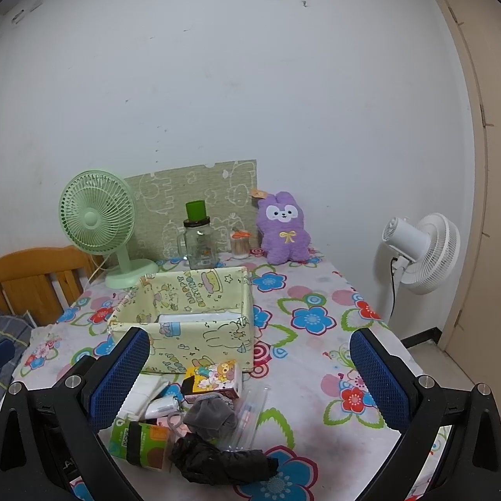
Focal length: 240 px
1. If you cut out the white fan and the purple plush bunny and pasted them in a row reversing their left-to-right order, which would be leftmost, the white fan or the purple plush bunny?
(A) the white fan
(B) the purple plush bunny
(A)
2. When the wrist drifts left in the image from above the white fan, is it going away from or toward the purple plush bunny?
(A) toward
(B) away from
(A)
